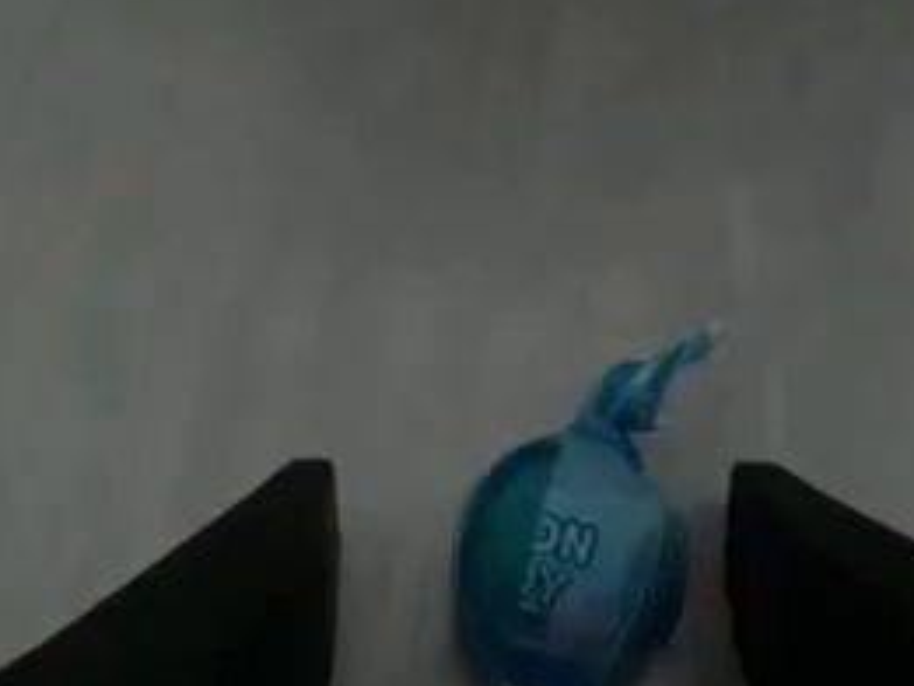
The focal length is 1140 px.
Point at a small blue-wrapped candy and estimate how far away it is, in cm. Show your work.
Location: (562, 565)
Edge pixels: (457, 621), (659, 646)
Size in pixels = √((659 − 457)² + (646 − 621)²) = 204 px
Real size ≈ 1.8 cm
Depth = focal length × real size / size in pixels = 1140 × 1.8 / 204 = 10.1 cm
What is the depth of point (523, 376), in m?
0.121
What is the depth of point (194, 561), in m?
0.083
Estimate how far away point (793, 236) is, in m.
0.129
